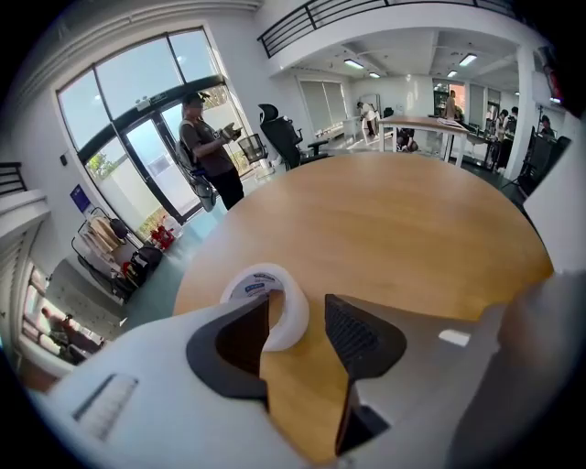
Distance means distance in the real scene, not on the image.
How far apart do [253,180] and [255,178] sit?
11.5cm

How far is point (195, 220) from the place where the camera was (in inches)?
92.25

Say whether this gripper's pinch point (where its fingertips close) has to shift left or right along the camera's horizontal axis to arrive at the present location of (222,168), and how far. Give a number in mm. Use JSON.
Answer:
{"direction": "left", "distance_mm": 697}

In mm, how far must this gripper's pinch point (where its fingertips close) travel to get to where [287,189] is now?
375

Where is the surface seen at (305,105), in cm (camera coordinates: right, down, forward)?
(33.9, -370.9, 327.5)

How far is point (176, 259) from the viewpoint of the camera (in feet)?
5.287

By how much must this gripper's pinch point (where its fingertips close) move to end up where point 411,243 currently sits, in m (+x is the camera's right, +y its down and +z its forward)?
(0.195, -0.031, 0.086)

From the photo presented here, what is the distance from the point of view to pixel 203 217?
226.1 cm

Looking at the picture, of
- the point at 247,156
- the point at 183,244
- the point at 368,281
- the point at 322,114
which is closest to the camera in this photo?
the point at 368,281

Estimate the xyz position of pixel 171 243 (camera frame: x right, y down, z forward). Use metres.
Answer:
(-2.253, 0.243, 2.045)

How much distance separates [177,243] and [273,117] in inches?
93.82

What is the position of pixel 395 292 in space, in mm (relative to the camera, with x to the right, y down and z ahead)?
(142, 88, 159)

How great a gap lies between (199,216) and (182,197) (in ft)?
1.868

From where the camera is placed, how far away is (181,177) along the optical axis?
7.145 feet

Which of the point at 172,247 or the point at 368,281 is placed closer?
the point at 368,281

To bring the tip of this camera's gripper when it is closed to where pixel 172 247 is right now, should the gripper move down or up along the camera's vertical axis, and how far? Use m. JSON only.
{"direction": "down", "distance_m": 0.251}

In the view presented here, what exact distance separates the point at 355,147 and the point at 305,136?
152.8 centimetres

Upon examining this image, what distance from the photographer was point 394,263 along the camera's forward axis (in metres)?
0.186

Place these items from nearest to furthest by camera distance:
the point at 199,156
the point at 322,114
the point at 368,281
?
the point at 368,281 < the point at 199,156 < the point at 322,114

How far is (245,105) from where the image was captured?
2.265 m

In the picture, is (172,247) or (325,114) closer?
(172,247)

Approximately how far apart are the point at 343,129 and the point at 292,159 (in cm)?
453.4

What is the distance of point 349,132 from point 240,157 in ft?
12.796

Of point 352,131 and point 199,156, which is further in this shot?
point 352,131

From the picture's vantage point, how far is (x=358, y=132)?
4.247m

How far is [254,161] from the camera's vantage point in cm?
274.5

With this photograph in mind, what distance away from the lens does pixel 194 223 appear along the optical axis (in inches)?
87.23
